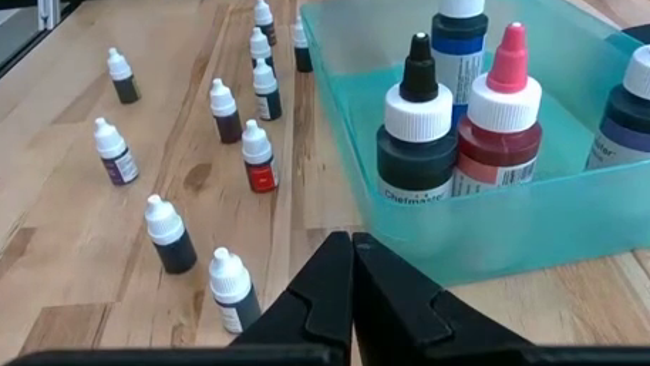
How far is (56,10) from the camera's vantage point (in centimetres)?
58.9

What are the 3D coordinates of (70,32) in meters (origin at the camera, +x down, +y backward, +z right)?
(-0.188, -0.559, -0.318)

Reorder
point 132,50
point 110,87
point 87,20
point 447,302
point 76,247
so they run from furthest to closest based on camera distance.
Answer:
1. point 87,20
2. point 132,50
3. point 110,87
4. point 76,247
5. point 447,302

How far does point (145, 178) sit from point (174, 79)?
0.492ft

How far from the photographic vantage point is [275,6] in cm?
56.1

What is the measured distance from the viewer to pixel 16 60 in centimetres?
50.5

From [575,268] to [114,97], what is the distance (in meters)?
0.385

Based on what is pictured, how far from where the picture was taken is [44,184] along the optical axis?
1.058ft

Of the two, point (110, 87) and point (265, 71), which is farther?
point (110, 87)

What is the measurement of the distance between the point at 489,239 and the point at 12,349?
0.234 meters

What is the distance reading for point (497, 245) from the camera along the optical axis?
0.210 meters

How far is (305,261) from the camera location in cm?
25.1

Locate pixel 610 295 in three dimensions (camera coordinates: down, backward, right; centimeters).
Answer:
(5.2, -22.0, 13.3)

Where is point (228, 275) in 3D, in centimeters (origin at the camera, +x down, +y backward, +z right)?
(4.0, -20.2, -4.2)

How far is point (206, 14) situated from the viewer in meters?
0.560

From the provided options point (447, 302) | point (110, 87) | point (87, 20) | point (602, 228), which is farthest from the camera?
point (87, 20)

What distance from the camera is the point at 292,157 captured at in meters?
0.325

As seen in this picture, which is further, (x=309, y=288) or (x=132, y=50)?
(x=132, y=50)

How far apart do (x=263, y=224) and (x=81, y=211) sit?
125 millimetres

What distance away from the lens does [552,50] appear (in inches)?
13.79

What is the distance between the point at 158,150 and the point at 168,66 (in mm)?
149

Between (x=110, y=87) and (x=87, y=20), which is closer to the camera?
(x=110, y=87)

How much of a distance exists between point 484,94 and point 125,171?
0.777ft
